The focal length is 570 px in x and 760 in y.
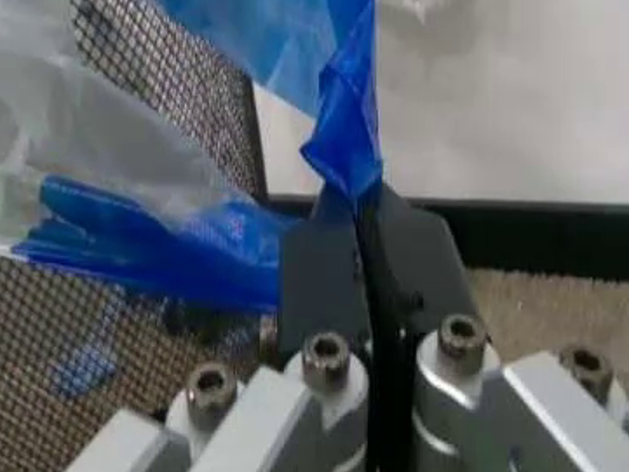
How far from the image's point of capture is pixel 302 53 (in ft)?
0.488

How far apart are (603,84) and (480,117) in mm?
96

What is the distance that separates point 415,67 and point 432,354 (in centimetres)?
42.8

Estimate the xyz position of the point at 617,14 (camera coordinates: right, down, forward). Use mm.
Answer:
(221, -122, 415)

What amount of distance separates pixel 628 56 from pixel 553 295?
15.1 centimetres

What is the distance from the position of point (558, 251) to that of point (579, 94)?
10.1 centimetres

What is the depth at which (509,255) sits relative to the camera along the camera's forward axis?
1.662 ft

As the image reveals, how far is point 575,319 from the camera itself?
1.479 ft

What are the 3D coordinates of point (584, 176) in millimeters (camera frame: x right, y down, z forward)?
(217, -36, 463)

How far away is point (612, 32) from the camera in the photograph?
41.9 cm

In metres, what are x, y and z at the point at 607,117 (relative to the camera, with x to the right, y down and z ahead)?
(0.225, -0.069, 0.441)

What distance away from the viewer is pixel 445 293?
0.351 ft

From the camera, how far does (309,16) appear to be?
14.5 cm

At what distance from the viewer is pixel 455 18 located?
1.528ft

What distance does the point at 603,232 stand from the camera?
0.464 metres

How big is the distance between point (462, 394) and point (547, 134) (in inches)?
16.44

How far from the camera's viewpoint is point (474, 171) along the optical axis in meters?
0.506
